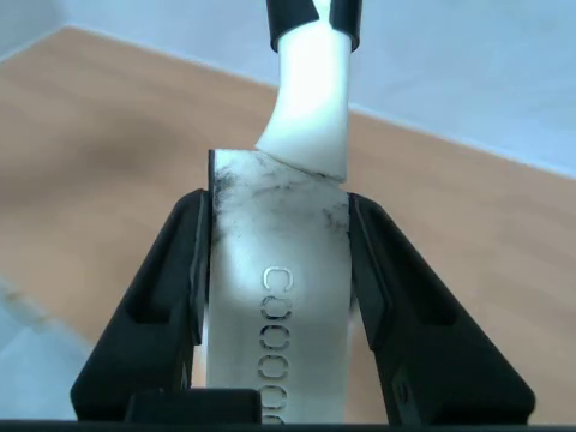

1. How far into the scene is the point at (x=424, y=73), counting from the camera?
The point at (x=424, y=73) sits about 22.9 inches away.
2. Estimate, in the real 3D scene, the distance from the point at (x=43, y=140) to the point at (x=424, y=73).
Just about 26.5 inches.
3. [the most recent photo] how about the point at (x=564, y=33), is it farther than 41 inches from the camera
no
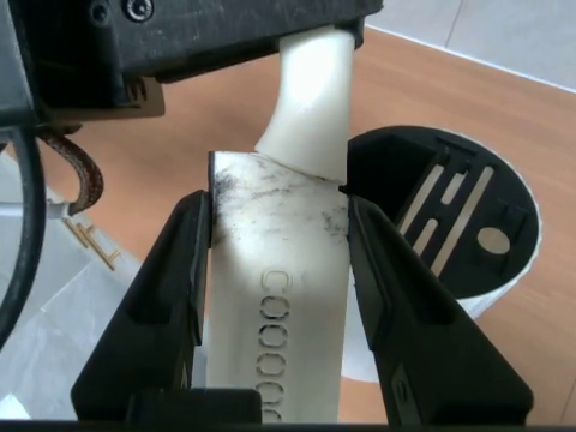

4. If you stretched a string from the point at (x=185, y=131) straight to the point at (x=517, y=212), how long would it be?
~18.3 inches
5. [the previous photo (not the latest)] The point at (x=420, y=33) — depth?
Roughly 21.5 inches from the viewpoint.
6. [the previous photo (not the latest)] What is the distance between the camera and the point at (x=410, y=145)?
25.9 inches or so.
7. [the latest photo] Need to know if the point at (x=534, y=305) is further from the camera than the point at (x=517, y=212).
yes
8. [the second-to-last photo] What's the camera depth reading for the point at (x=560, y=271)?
Around 20.7 inches.
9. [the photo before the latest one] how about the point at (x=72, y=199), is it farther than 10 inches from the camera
yes
